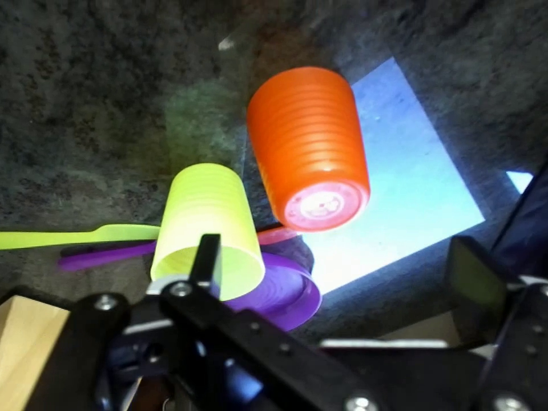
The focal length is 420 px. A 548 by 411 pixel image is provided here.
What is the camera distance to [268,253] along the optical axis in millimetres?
425

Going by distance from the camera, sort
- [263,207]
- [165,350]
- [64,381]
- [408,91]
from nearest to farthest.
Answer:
[64,381] < [165,350] < [408,91] < [263,207]

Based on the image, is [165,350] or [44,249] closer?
[165,350]

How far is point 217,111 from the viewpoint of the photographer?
0.284m

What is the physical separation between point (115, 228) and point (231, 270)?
128 millimetres

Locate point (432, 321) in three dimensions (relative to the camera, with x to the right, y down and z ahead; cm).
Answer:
(21.6, 15.8, 58.2)

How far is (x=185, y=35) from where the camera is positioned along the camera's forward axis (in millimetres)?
240

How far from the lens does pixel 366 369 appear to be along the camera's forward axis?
9.1 cm

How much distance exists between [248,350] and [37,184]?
293mm

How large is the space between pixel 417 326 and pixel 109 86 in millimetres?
511

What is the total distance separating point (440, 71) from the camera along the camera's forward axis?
28.2 centimetres

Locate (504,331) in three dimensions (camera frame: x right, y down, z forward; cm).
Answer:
(5.1, 2.8, 9.7)

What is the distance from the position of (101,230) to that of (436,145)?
289 mm

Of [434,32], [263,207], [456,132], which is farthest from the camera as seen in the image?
[263,207]

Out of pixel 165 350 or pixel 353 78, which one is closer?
pixel 165 350

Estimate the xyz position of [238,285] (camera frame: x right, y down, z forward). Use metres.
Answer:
(-0.026, 0.058, 0.303)

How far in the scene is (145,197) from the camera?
0.341m

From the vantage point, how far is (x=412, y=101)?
0.981 feet

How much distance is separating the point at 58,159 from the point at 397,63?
24.4 centimetres

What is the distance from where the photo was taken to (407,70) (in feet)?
0.913

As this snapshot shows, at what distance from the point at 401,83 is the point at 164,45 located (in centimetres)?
15.5

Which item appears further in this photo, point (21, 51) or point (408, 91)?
point (408, 91)

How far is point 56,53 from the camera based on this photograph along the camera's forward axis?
23.9cm
